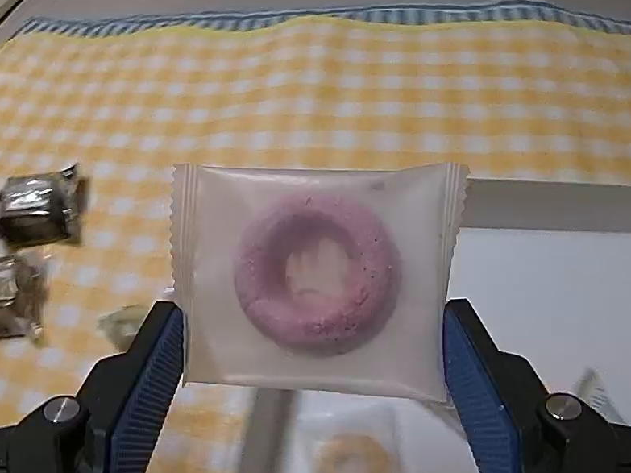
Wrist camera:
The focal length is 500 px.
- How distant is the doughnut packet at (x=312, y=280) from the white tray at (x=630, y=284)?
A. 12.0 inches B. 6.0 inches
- A
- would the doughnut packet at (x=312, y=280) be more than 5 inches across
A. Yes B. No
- B
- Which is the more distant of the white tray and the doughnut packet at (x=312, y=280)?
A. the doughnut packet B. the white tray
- B
